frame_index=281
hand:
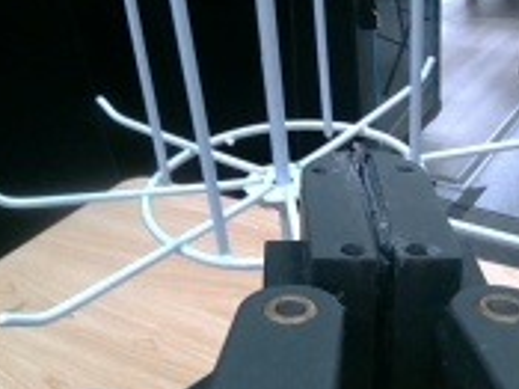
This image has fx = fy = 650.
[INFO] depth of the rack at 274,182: 229 millimeters
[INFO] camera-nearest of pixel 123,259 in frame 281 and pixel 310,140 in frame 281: pixel 123,259 in frame 281
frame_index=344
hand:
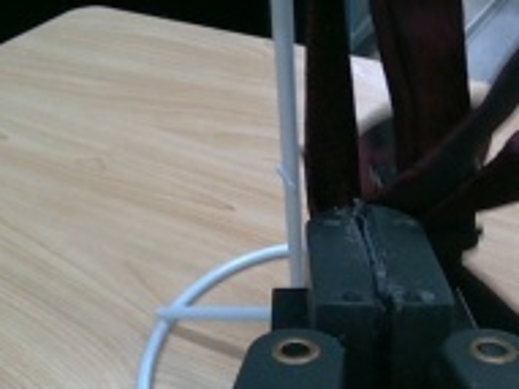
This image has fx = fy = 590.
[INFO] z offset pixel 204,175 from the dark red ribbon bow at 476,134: 240 millimeters
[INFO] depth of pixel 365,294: 83 millimeters
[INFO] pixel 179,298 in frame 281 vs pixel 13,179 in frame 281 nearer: pixel 179,298 in frame 281
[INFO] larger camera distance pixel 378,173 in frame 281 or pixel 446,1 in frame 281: pixel 446,1 in frame 281
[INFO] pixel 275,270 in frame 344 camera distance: 279 millimeters
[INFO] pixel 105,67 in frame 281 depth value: 1278 millimeters
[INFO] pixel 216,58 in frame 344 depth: 462 millimeters
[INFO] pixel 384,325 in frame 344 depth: 81 millimeters
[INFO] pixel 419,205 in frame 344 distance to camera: 113 millimeters
